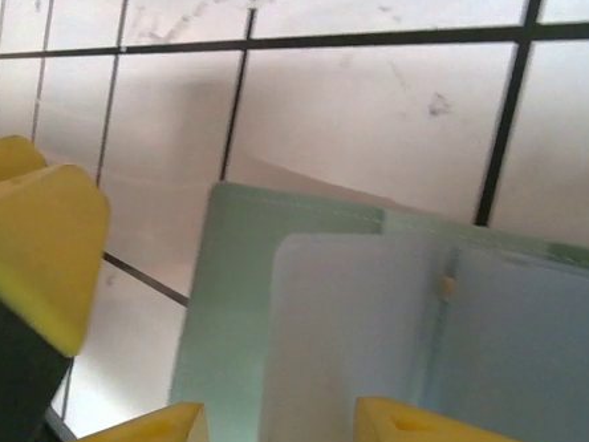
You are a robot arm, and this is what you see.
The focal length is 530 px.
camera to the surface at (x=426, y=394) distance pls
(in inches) ~5.0 inches
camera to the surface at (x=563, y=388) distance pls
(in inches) ~4.3 inches
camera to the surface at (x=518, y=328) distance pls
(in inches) ~4.6 inches
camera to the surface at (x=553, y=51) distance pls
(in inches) ~4.7 inches
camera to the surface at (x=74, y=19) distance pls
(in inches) ~11.7 inches
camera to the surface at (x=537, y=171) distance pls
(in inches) ~4.7 inches
